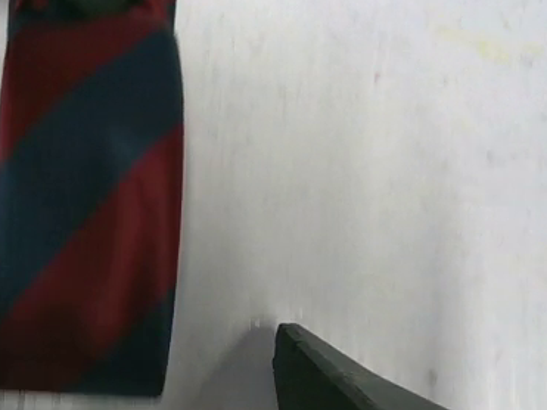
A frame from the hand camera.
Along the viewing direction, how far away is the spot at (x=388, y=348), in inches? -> The spot at (x=388, y=348) sits about 6.4 in away.
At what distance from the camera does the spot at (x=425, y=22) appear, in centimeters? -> Estimated at 19.2 cm.
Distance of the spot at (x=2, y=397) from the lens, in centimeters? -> Estimated at 13.8 cm.
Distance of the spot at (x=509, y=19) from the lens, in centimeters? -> 19.8 cm or so.
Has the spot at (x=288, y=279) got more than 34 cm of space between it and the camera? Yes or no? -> no
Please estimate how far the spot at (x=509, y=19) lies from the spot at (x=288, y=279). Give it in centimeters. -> approx 9.8 cm
